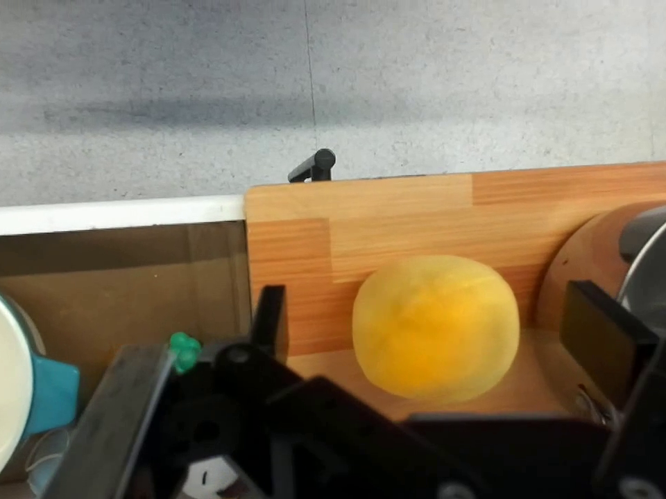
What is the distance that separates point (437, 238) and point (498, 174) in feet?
0.141

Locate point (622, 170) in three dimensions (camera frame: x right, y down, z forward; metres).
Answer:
(0.145, -0.040, 0.251)

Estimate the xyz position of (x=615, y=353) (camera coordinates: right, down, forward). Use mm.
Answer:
(74, 27, 130)

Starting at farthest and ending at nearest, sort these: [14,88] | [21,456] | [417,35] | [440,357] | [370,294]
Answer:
1. [417,35]
2. [14,88]
3. [21,456]
4. [370,294]
5. [440,357]

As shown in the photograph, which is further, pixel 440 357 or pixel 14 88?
pixel 14 88

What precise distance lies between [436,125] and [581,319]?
71.1 cm

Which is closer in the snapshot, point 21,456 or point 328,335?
point 328,335

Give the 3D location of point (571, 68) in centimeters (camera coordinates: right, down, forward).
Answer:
(40.5, -30.8, 85.3)

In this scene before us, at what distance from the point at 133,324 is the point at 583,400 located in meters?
0.244

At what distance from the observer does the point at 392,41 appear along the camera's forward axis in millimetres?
797

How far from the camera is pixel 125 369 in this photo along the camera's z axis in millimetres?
106

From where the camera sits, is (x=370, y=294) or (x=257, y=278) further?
(x=257, y=278)

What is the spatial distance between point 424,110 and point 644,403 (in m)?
0.772

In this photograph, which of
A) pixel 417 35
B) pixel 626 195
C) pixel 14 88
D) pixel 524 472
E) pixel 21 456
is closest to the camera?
pixel 524 472

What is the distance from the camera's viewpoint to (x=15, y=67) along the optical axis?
71.1 centimetres

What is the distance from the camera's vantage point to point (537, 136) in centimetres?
84.9

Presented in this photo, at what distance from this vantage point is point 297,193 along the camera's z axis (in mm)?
225

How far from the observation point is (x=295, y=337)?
23.2 centimetres

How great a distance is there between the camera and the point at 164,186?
29.69 inches

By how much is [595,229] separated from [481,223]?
5.4 cm

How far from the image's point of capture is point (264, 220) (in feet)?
0.735

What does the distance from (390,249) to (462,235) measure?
0.117ft

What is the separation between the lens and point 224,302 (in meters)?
0.312
